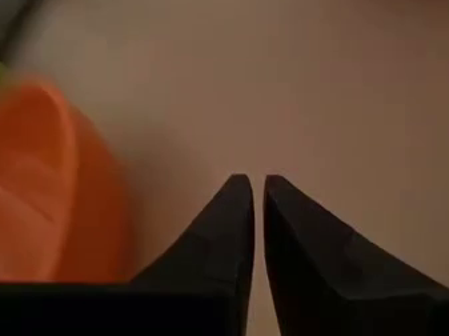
Ignoring left-right and up-down, how far ahead of the fingers along the gripper's pointing direction is the orange bowl seen at (6, 201)?
10.1 inches
How do I reposition the tool tip sideways and up or down so it's aimed at the orange bowl seen at (6, 201)?
8.3 inches to the left; 6.6 inches down
